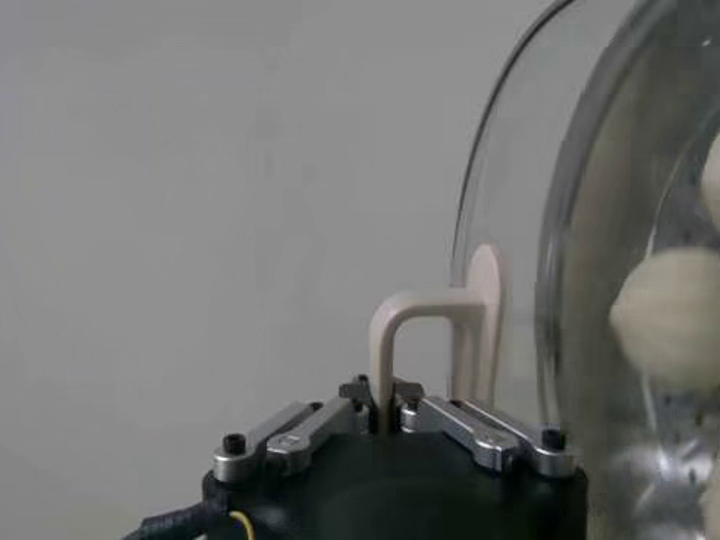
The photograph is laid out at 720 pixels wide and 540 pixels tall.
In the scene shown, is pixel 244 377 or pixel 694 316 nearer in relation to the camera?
pixel 694 316

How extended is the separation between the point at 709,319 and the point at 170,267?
1.607ft

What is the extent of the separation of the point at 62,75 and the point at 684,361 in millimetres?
626

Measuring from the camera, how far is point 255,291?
53.9cm

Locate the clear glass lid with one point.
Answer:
(525,191)

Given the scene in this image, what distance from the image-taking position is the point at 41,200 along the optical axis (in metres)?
0.534

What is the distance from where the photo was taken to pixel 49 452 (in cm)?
55.0

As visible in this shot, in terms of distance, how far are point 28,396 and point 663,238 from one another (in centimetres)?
64.6

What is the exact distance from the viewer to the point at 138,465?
1.803 feet

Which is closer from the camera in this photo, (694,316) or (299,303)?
(694,316)

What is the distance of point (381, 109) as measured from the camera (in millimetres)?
528

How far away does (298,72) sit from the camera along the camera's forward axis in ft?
1.728

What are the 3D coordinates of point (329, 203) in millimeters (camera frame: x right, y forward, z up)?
(-34, 534, 74)

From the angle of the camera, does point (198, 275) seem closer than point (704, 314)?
No

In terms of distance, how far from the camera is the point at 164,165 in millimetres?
533

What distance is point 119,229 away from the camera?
1.760 feet

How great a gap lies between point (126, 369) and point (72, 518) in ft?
0.631

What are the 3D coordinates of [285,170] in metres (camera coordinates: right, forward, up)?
(-0.083, 0.533, 0.109)
